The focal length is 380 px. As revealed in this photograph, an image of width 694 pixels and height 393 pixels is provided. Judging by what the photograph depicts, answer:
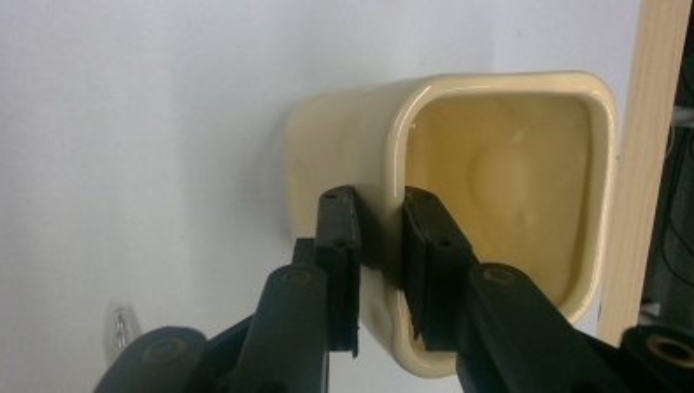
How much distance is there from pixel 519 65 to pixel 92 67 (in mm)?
232

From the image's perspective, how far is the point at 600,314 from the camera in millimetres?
342

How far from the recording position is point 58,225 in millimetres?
157

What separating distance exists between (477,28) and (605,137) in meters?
0.132

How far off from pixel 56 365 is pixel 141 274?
0.053 m

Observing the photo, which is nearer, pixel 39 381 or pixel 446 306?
pixel 446 306

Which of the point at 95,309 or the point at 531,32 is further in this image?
the point at 531,32

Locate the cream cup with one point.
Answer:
(496,160)

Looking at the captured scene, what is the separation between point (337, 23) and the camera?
0.619 feet

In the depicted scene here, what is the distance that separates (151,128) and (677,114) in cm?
181.2

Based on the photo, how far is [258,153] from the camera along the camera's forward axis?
184 mm

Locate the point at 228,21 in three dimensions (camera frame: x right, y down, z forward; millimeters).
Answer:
(-53, -78, 169)

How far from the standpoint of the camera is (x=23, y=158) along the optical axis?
0.486 ft

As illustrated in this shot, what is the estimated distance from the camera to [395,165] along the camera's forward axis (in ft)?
0.281

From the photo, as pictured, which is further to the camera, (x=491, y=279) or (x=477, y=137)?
(x=477, y=137)

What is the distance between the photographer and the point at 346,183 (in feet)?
0.371

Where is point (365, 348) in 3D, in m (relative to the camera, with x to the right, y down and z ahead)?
(0.011, 0.091, 0.229)

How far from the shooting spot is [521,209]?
0.150m
